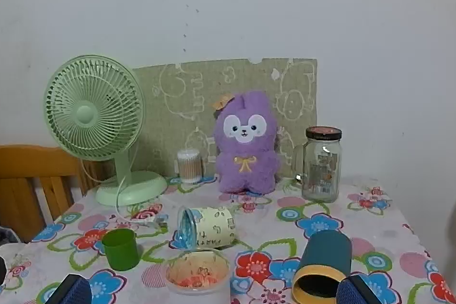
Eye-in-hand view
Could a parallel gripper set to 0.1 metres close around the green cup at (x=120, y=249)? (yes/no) Yes.
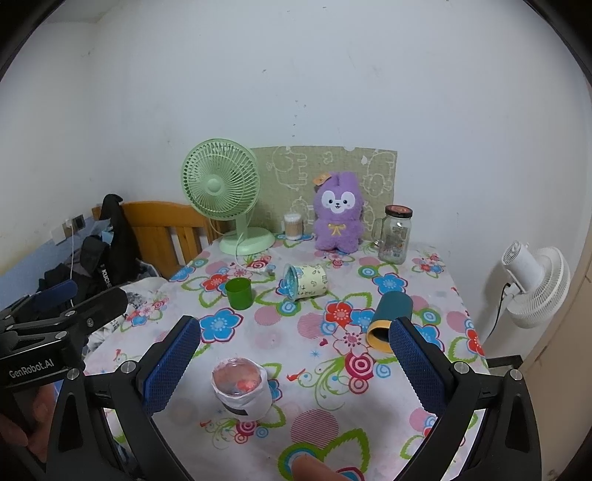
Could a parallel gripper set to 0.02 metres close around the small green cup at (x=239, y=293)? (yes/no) No.
